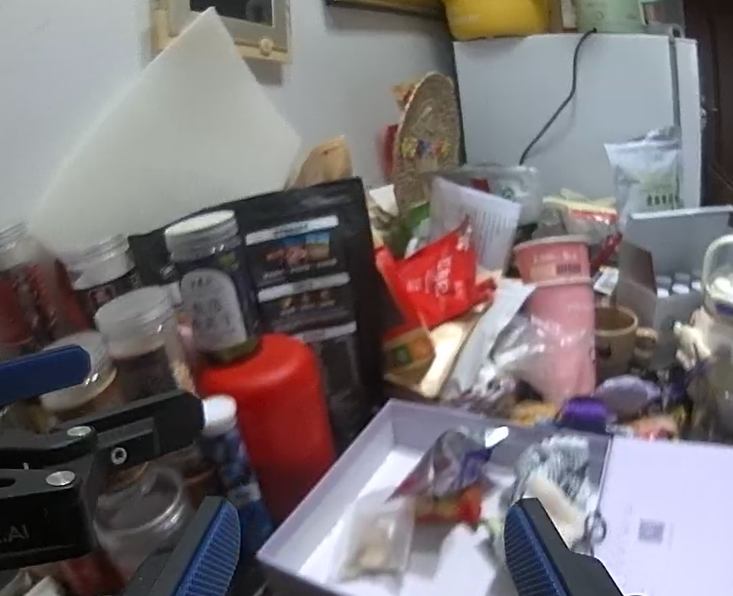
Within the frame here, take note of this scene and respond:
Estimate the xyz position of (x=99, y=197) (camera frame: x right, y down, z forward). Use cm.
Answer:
(-26.6, -10.7, 47.0)

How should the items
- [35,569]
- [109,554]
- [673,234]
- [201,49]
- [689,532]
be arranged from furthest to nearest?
[673,234] > [201,49] > [35,569] > [109,554] > [689,532]

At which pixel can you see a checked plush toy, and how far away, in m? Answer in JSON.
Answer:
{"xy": [553, 476], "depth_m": 0.338}

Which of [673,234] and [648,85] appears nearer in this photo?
[673,234]

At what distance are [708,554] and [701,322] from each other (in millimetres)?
298

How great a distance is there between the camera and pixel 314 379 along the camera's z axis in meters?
0.43

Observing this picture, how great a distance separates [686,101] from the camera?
82.5cm

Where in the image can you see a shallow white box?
[316,582]

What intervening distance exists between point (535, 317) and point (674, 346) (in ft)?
0.75

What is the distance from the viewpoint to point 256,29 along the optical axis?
0.62 m

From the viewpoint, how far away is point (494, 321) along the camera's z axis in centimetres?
52.2

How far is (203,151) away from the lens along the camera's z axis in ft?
1.90

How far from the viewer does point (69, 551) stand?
0.307 feet

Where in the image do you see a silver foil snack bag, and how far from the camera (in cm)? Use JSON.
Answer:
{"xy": [455, 459], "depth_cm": 38.6}

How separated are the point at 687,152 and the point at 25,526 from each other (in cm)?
109.7

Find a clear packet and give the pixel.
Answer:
(379, 539)

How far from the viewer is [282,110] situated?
2.380ft

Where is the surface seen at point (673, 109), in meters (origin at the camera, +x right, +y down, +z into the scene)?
(0.589, -0.387, 0.846)

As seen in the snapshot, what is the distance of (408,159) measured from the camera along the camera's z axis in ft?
2.37

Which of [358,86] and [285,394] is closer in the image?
[285,394]

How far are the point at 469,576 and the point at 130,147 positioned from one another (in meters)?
0.52
